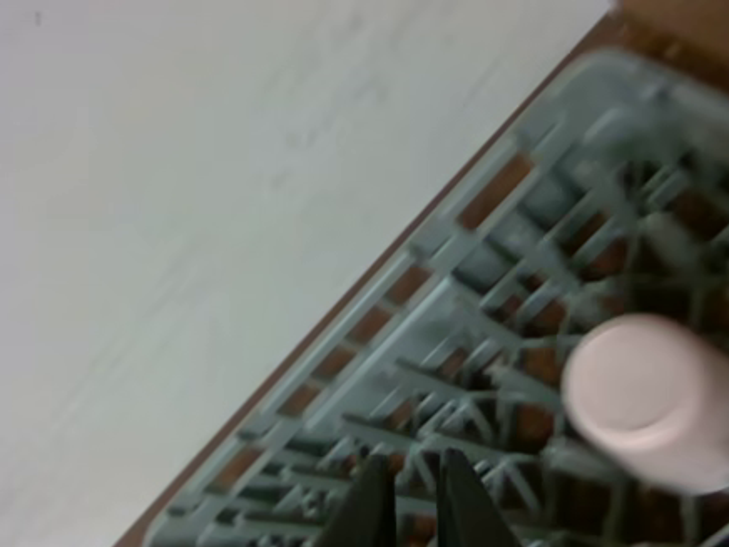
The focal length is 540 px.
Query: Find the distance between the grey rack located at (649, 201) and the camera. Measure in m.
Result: 0.342m
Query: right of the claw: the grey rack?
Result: yes
